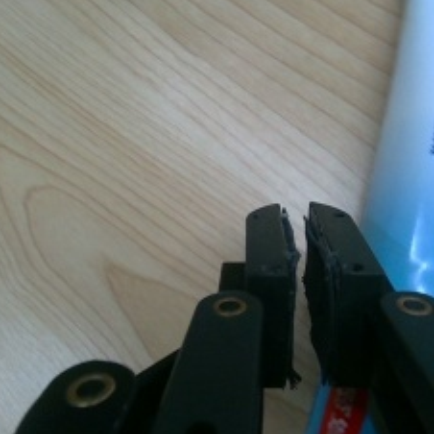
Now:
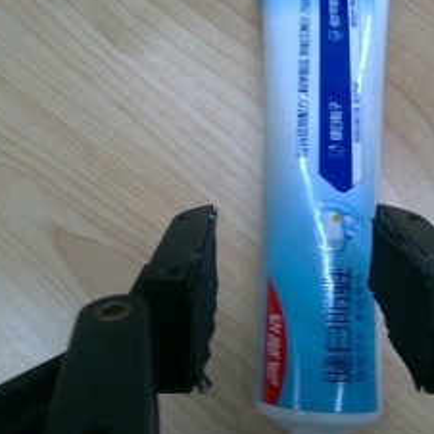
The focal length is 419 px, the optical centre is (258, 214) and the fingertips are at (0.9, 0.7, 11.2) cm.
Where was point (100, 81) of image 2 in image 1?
[168, 88]
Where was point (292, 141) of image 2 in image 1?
[430, 133]
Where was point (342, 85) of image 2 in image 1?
out of view
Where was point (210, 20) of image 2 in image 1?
[298, 17]
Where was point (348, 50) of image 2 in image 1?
out of view
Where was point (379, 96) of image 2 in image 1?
out of view
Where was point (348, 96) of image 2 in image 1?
out of view
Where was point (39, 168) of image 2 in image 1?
[92, 190]
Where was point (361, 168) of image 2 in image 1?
out of view
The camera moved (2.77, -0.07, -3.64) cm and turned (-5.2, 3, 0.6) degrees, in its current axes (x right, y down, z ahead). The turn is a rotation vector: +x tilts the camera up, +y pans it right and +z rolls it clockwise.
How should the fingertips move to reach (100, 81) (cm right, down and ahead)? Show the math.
In image 1: (168, 88)
Lens distortion: small
Corrected for the turn = (168, 88) rotated by (5.2, -3, -0.6) degrees = (140, 44)
Shift in x = 140 - 100 = 40 px
Pixels from centre = 140 - 258 = -118 px
Depth = (focal length × move right - pixels from centre × move ahead) / shift = (419 × 2.77 - (-118) × (-3.64)) / 40 = (1160.63 - 429.52) / 40 = 731.11 / 40 = 18.3 cm
Right of the camera = (x - centre x) × depth / focal length = (100 - 258) × 18.3 / 419 = -6.9 cm
Down from the camera = (y - centre y) × depth / focal length = (81 - 214) × 18.3 / 419 = -5.8 cm
Offset = (right, down, depth) - fingertips = (-6.9, -5.8, 18.3) - (0.9, 0.7, 11.2) = (-7.8, -6.5, 7.1) cm
Between the fingers? no
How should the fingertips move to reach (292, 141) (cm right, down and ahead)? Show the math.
In image 1: (430, 133)
Lens distortion: small
Corrected for the turn = (430, 133) rotated by (5.2, -3, -0.6) degrees = (407, 93)
Shift in x = 407 - 292 = 115 px
Pixels from centre = 407 - 258 = 149 px
Depth = (focal length × move right - pixels from centre × move ahead) / shift = (419 × 2.77 - 149 × (-3.64)) / 115 = (1160.63 - (-542.36)) / 115 = 1702.99 / 115 = 14.8 cm
Right of the camera = (x - centre x) × depth / focal length = (292 - 258) × 14.8 / 419 = 1.2 cm
Down from the camera = (y - centre y) × depth / focal length = (141 - 214) × 14.8 / 419 = -2.6 cm
Offset = (right, down, depth) - fingertips = (1.2, -2.6, 14.8) - (0.9, 0.7, 11.2) = (0.3, -3.3, 3.6) cm
Between the fingers? no
